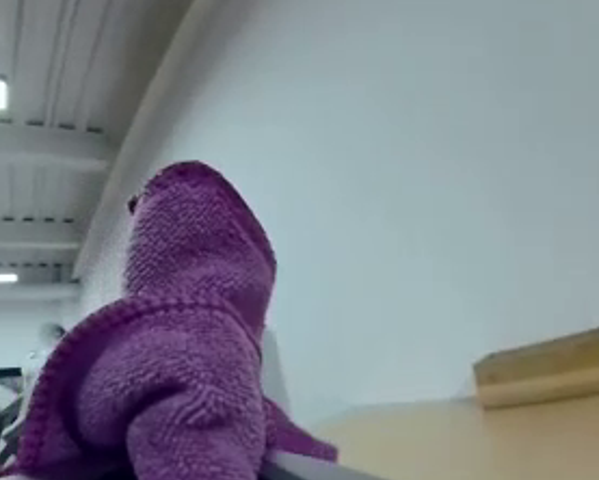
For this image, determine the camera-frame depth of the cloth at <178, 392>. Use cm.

6.7 cm.

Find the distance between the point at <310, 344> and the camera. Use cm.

96.5 cm.

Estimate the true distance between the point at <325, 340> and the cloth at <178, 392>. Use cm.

90.1 cm.

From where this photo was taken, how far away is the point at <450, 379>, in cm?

67.4 cm.

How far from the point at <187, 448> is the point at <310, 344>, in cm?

94.3 cm.

